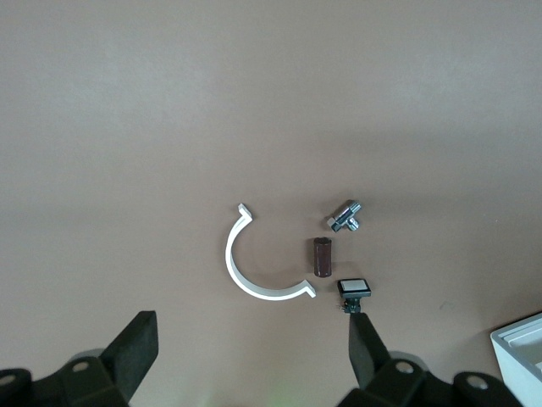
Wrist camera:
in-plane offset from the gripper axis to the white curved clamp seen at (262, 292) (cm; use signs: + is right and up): -0.9, -11.8
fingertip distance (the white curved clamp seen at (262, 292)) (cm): 40.4
